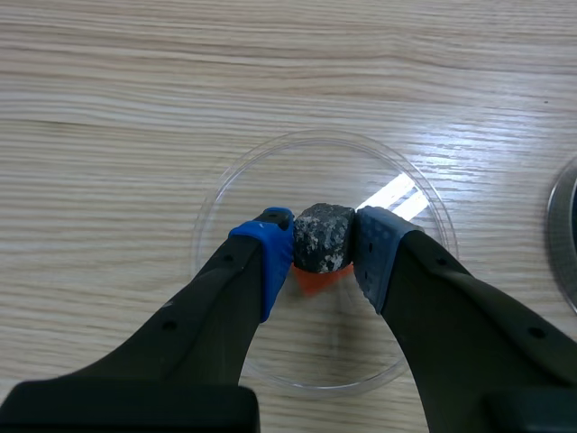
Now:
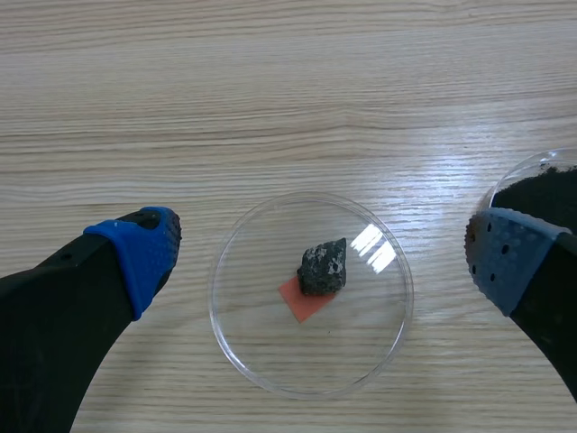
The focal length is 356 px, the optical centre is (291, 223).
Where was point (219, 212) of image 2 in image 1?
[216, 150]
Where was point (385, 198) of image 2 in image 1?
[432, 157]
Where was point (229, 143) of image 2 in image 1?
[237, 62]
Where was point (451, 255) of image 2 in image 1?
[507, 240]
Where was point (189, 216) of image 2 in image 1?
[177, 152]
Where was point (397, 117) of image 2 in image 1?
[460, 53]
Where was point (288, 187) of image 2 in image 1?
[308, 127]
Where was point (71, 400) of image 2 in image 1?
on the gripper
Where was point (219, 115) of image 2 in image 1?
[228, 24]
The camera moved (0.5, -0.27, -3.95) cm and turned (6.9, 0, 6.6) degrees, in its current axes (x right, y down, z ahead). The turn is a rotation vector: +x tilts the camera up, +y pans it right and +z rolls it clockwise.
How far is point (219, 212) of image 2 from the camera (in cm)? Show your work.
Match in image 1: (216, 150)
Lens distortion: small
Without the rotation = (216, 150) rotated by (-6.9, 0, -6.6) degrees = (212, 203)
Disparity in y = 203 − 212 = -9 px, too small to triangulate
Depth ≈ 18.2 cm
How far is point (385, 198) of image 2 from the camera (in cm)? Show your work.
Match in image 1: (432, 157)
Lens distortion: small
Without the rotation = (432, 157) rotated by (-6.9, 0, -6.6) degrees = (424, 185)
Disparity in x = 424 − 385 = 39 px
Pixels from centre = 424 − 291 = 133 px
Depth = (focal length × move right − pixels from centre × move ahead) / disparity = (356 × 0.5 − 133 × (-3.95)) / 39 = (178 − (-525.35)) / 39 = 703.35 / 39 = 18.0 cm
